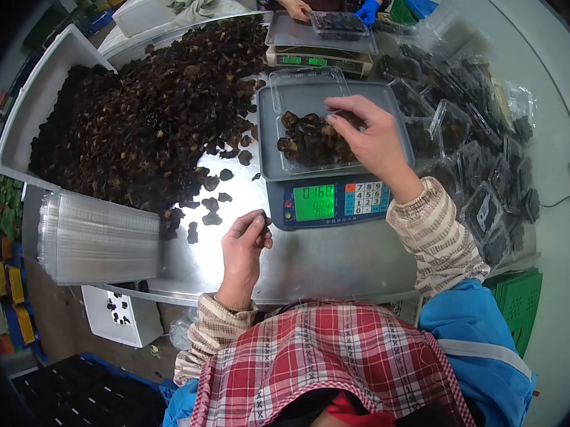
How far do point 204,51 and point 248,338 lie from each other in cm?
79.4

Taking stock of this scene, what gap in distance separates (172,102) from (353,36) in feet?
1.907

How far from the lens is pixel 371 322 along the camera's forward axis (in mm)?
228

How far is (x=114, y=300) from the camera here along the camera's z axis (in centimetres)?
119.5

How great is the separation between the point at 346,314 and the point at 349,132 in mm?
237

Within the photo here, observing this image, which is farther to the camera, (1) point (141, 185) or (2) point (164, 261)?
(2) point (164, 261)

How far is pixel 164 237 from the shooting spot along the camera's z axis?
551 mm

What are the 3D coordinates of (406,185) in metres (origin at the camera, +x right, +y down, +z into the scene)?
(0.156, -0.037, 0.249)

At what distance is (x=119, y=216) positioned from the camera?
377 millimetres

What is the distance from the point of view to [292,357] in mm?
185

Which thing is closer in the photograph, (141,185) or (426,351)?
(426,351)

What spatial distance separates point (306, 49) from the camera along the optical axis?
532 mm

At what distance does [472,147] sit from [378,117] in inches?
20.63

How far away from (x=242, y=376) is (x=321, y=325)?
0.386ft

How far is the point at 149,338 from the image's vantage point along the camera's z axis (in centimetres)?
100.7

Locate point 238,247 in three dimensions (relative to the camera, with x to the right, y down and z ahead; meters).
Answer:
(-0.072, 0.052, 0.327)

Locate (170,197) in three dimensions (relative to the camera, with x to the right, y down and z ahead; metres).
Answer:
(-0.310, -0.044, 0.531)

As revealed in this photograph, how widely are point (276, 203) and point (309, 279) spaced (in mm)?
200

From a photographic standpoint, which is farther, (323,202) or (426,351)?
(323,202)

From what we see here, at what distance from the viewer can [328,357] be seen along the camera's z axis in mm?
176

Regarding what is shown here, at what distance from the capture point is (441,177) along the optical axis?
20.75 inches
